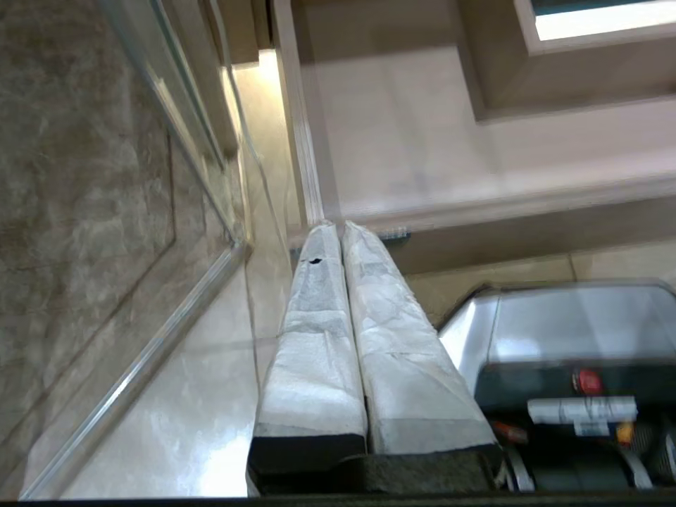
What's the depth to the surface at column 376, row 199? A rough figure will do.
approx. 50 cm
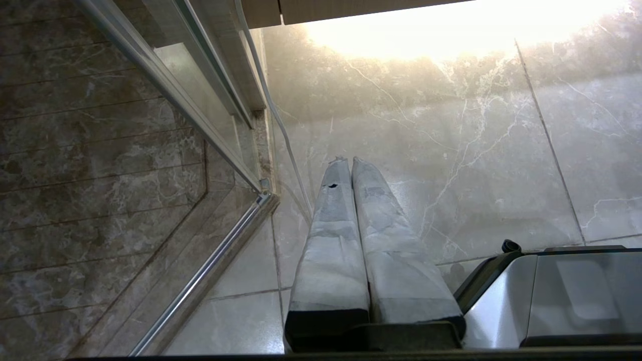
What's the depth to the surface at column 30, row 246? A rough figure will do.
approx. 51 cm
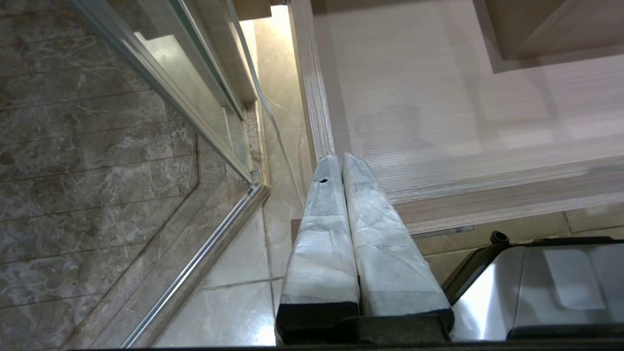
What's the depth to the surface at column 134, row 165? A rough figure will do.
approx. 53 cm
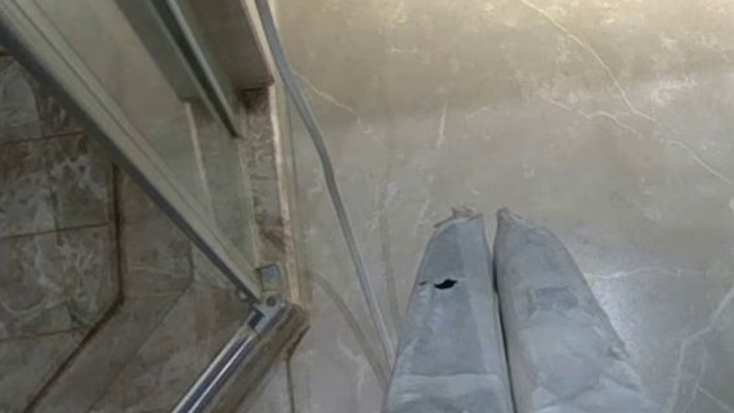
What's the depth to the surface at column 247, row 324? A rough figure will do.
approx. 51 cm
